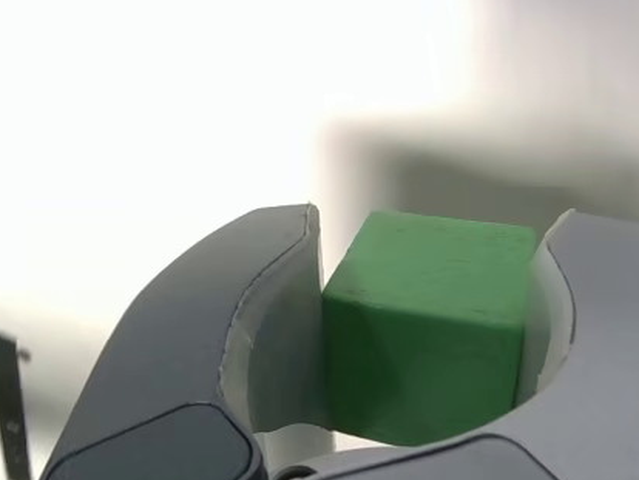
Has point (0, 327) got more than 67 centimeters of space between it and the camera?
=> No
At what distance from the camera does point (368, 207) appear?
=> 20.8 centimeters.
distance from camera to point (5, 207)?
=> It's 25.6 centimeters away.
What depth does the camera see point (116, 309) at?
=> That's 27.0 centimeters.
